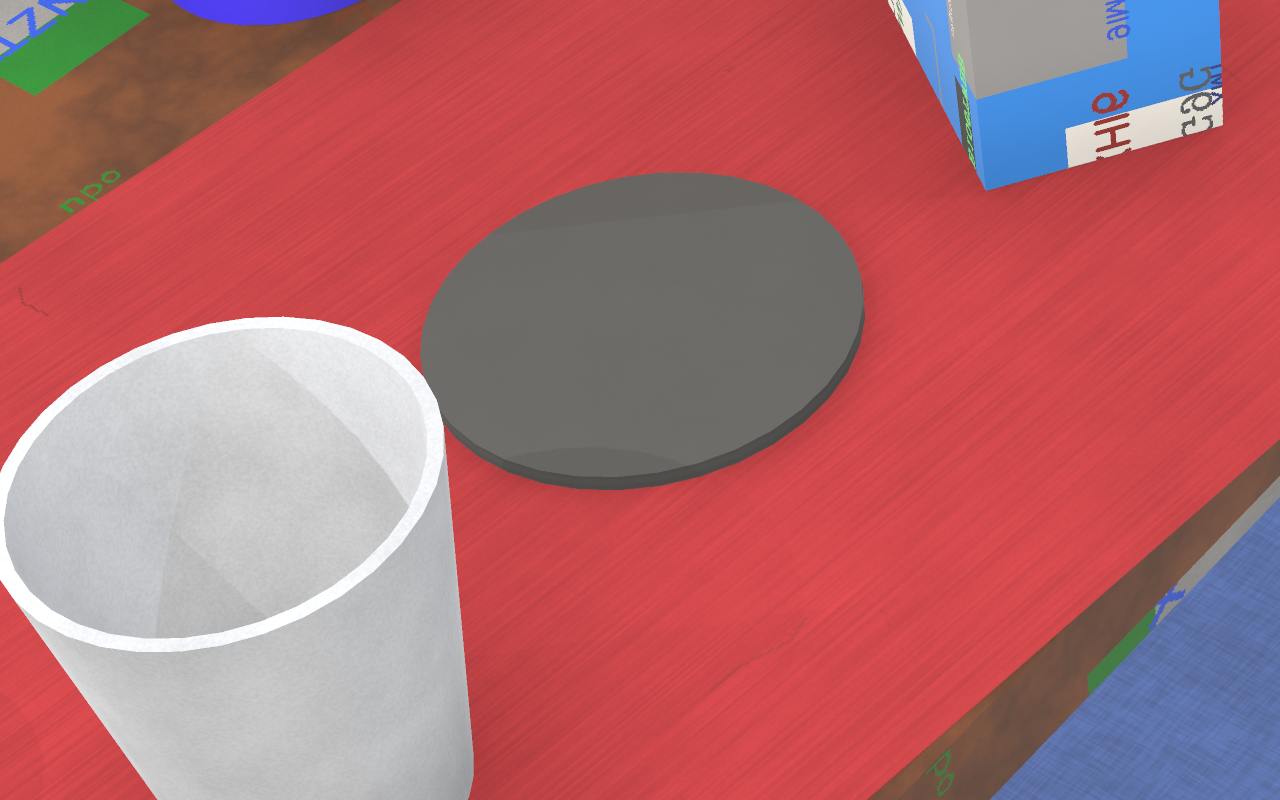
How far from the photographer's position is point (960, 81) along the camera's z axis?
670mm

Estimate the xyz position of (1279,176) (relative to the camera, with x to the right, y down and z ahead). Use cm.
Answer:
(14.3, -5.0, 66.5)

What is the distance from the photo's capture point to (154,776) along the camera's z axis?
0.536m

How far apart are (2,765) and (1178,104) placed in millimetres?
297

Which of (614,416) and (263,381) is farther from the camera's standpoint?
(614,416)

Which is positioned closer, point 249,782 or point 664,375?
point 249,782

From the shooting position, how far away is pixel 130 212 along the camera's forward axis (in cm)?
72.3

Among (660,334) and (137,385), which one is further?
(660,334)

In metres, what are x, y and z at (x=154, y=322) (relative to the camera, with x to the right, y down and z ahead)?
(-0.113, -0.018, 0.692)

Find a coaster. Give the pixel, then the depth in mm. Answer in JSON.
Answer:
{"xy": [643, 330], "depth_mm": 656}

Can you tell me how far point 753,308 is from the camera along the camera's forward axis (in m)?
0.655

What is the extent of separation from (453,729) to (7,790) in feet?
0.335

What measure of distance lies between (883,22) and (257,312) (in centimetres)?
17.0

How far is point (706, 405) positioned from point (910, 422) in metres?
0.044

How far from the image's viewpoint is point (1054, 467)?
0.611 m

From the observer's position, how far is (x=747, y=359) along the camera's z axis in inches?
25.34

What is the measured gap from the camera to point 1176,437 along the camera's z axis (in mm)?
611

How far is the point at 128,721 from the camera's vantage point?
518 mm
